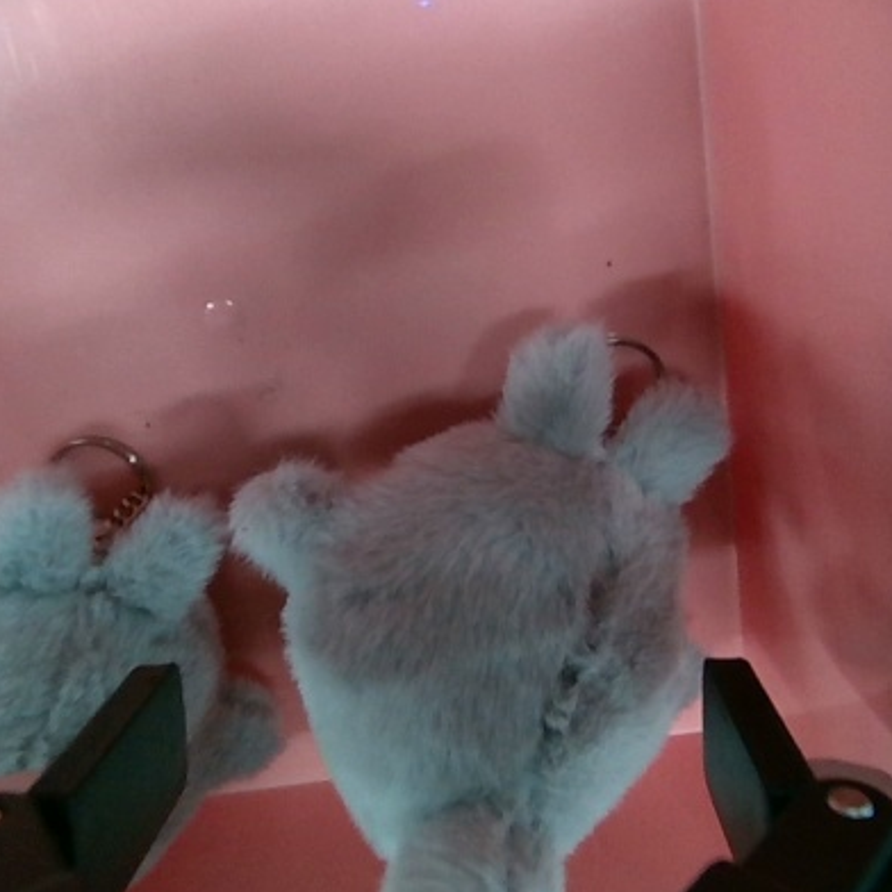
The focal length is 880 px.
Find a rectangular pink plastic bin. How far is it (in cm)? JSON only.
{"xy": [201, 130], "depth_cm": 18.3}
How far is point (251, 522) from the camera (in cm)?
17.9
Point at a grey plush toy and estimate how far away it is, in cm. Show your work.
Location: (492, 658)
Opposite edges: (309, 718), (683, 557)
Span in pixels = sqrt((683 - 309)**2 + (718 - 557)**2) = 407 px
Real span ~ 7.8 cm
Distance from the camera = focal length * real span / span in pixels = 880 * 7.8 / 407 = 16.9 cm
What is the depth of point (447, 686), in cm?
15.4
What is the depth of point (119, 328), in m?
0.202
